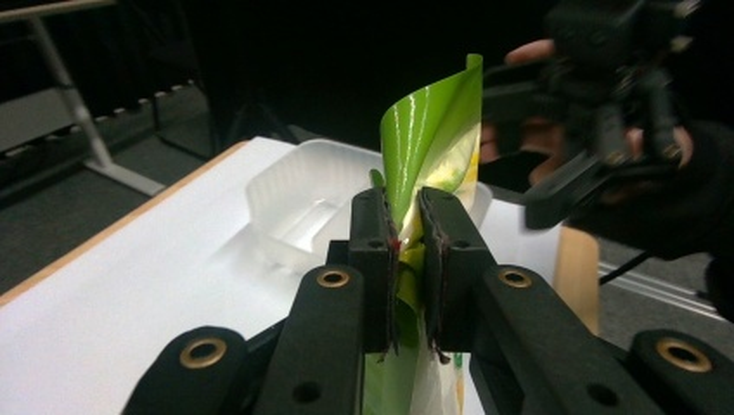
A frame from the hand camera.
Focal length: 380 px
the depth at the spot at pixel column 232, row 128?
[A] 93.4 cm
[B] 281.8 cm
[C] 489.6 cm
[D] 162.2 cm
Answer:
[D]
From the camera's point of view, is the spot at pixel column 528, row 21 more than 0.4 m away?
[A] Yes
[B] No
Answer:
[A]
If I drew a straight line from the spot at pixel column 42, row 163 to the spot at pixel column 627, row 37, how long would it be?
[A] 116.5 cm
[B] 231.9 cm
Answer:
[B]
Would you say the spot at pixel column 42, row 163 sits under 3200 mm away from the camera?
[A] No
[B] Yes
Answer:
[B]
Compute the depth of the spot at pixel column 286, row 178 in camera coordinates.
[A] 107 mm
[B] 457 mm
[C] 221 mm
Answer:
[B]
